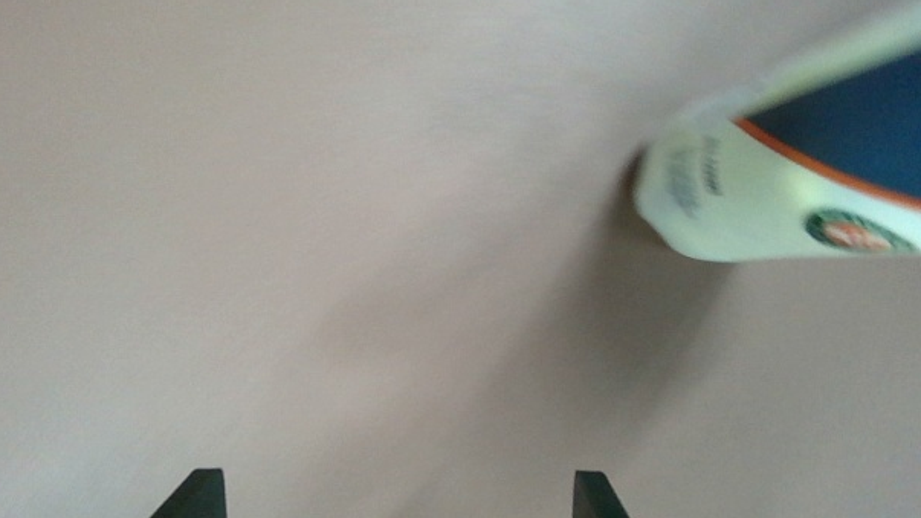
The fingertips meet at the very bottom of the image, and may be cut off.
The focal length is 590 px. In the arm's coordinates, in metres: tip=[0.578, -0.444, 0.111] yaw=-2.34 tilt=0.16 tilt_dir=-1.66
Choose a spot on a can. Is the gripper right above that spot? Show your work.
Can: at (775, 168)
Spot straight below the gripper: (385, 419)
Error right in the image ≈ 0.131 m
Error up in the image ≈ 0.099 m
Image right, in the arm's axes = (cos(yaw), sin(yaw)) = (cos(-2.34), sin(-2.34)) = (-0.696, -0.718)
Image up, in the arm's axes = (-sin(yaw), cos(yaw)) = (0.718, -0.696)
Move = error right · image right + error up · image up = 0.131 · (-0.696, -0.718) + 0.099 · (0.718, -0.696) = (-0.020, -0.163) m
New position = tip + move = (0.578, -0.444) + (-0.020, -0.163) = (0.558, -0.607) m
Length of the move = √((-0.020)² + (-0.163)²) = 0.164 m
Lined up (within 0.02 m)? 0.164 ≥ 0.02, so no
